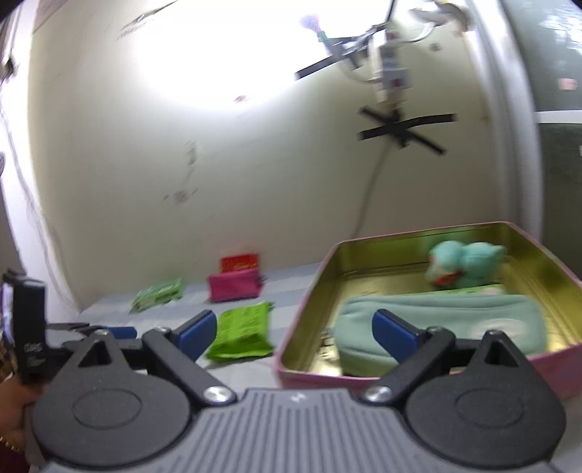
Q: The power strip located at 393,71 is how far from the camera (cm)?
A: roughly 42.4 centimetres
Q: The magenta pouch located at 234,287 is how far from the bright green packet located at 244,331 (cm)?
A: roughly 16.9 centimetres
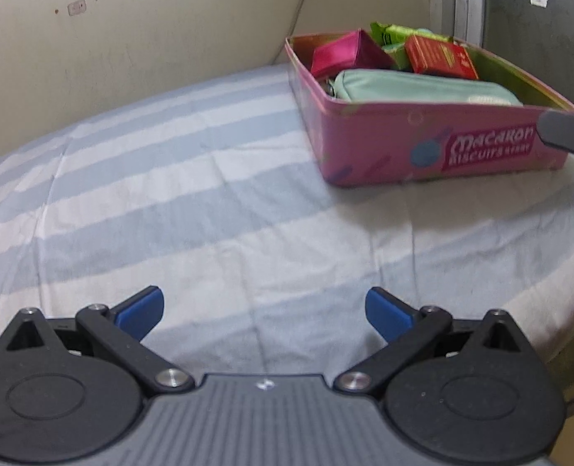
Q: The spot at pixel 371,453 is how far from the camera (cm)?
A: roughly 4.3 centimetres
Q: The red box located at 441,55 is how far from the cream wall located at 104,33 (cm)?
A: roughly 52.7 centimetres
